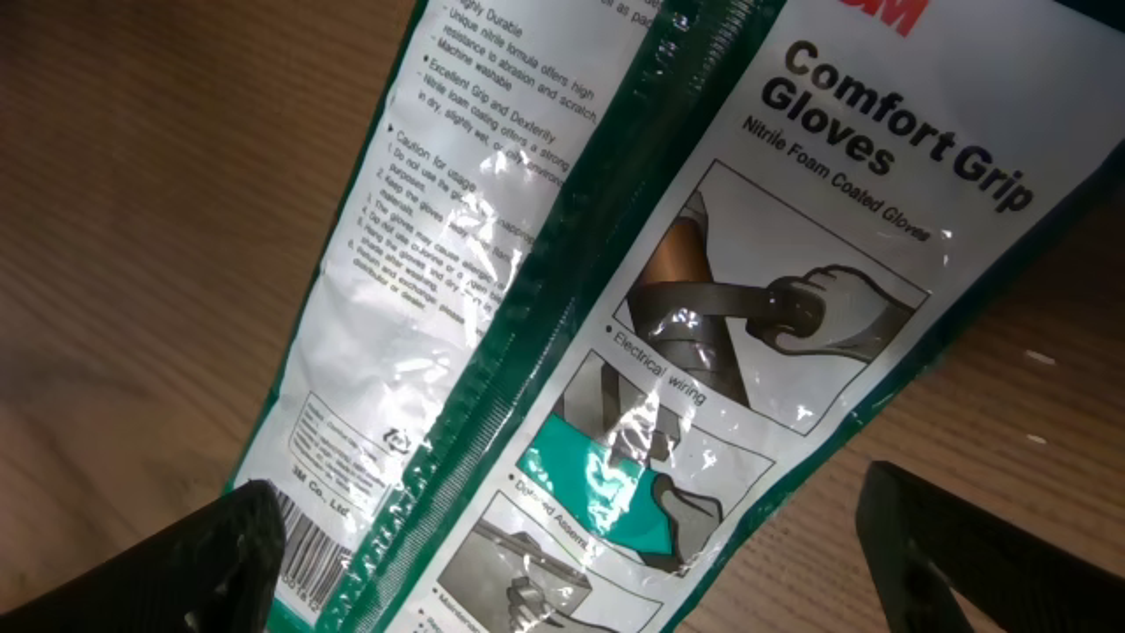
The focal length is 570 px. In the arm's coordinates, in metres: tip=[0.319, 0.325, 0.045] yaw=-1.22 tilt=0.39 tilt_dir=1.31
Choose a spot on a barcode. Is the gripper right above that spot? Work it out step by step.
Barcode: at (313, 563)
Where the gripper would land: (611, 433)
Gap right in the picture ≈ -0.097 m
Gap up in the picture ≈ -0.061 m
Picture right, in the arm's axes = (cos(yaw), sin(yaw)) = (cos(-1.22), sin(-1.22)) = (0.344, -0.939)
Picture up, in the arm's axes = (-sin(yaw), cos(yaw)) = (0.939, 0.344)
Move = gap right * picture right + gap up * picture up = -0.097 * (0.344, -0.939) + (-0.061) * (0.939, 0.344) = (-0.091, 0.070) m
New position = tip + move = (0.319, 0.325) + (-0.091, 0.070) = (0.228, 0.395) m
Length of the move = sqrt((-0.091)^2 + 0.070^2) = 0.115 m
Lined up (within 0.02 m)? 0.115 >= 0.02, so no
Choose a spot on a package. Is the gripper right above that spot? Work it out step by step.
Package: at (696, 203)
Where the gripper would land: (611, 433)
Gap right in the picture ≈ 0.016 m
Gap up in the picture ≈ 0.052 m
Picture right, in the arm's axes = (cos(yaw), sin(yaw)) = (cos(-1.22), sin(-1.22)) = (0.344, -0.939)
Picture up, in the arm's axes = (-sin(yaw), cos(yaw)) = (0.939, 0.344)
Move = gap right * picture right + gap up * picture up = 0.016 * (0.344, -0.939) + 0.052 * (0.939, 0.344) = (0.054, 0.003) m
New position = tip + move = (0.319, 0.325) + (0.054, 0.003) = (0.373, 0.328) m
Length of the move = sqrt(0.054^2 + 0.003^2) = 0.054 m
Lined up (within 0.02 m)? 0.054 >= 0.02, so no
